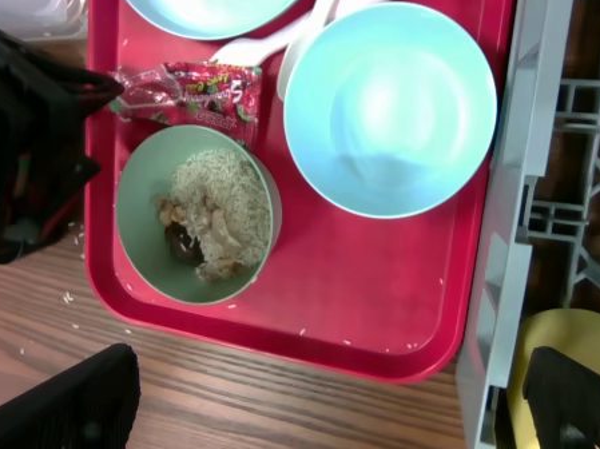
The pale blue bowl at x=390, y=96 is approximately 11.9 cm in width.
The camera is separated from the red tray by 31.1 cm.
